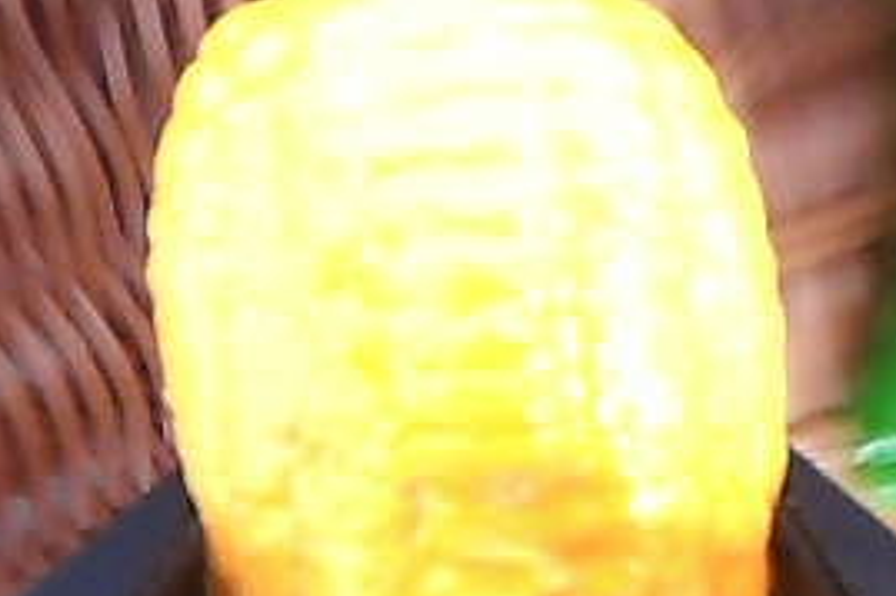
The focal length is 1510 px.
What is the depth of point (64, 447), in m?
0.18
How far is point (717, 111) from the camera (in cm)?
10.8
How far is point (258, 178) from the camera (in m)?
0.10
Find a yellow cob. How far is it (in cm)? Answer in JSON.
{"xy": [461, 434], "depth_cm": 9.2}
